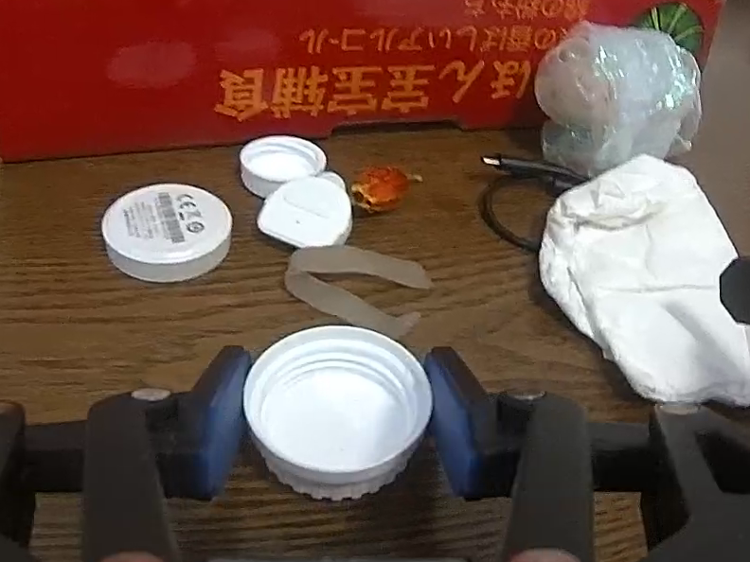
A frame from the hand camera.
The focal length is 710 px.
(1) After a horizontal mirror of the image, is the white cap at (336, 401) found to the left or right of the round white lid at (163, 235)?
Solution: left
(2) Suppose a caption reads 'the white cap at (336, 401) appears on the right side of the round white lid'. Is the caption in error?
Solution: no
(3) Would nudging the camera rightward bring the red box at (136, 63) closer to the middle of the view?
Solution: no
(4) Should a rope on the red box at (136, 63) be pulled leftwards to centre it in the frame?
Solution: no
